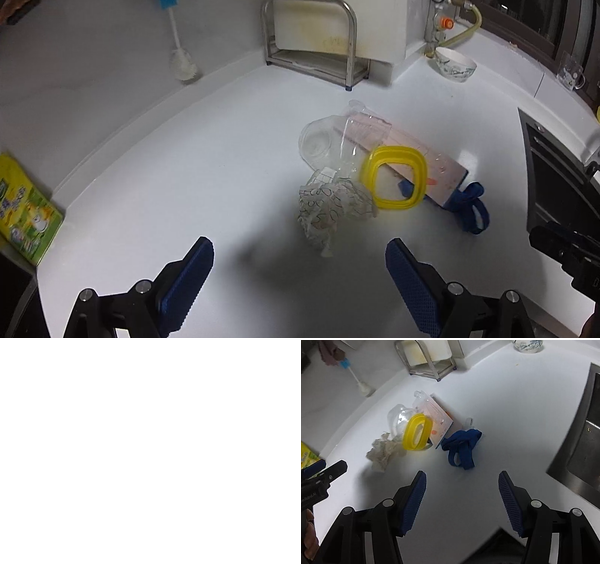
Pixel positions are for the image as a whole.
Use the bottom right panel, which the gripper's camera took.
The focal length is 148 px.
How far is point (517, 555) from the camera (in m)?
0.124
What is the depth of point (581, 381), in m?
0.249
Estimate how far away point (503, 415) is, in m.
0.259
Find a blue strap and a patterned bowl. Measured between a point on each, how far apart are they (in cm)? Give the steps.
Blue strap: pixel (461, 445), depth ≈ 21.2 cm
Patterned bowl: pixel (526, 341), depth ≈ 33.5 cm
Offset across the image ≈ 35.8 cm
Depth offset = 33.5 − 21.2 = 12.3 cm
Distance = √(offset across the image² + depth offset²) = √(35.8² + 12.3²) = 37.9 cm
